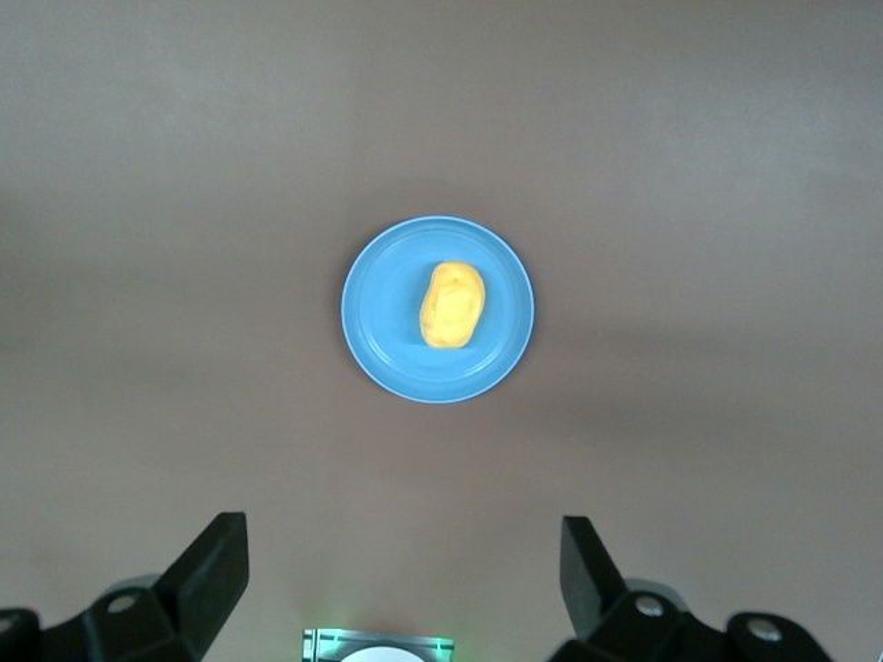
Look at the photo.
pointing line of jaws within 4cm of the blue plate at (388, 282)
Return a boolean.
False
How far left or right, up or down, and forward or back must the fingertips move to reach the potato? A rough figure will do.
2cm to the right, 4cm up and 36cm forward
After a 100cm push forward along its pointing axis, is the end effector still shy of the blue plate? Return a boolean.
False
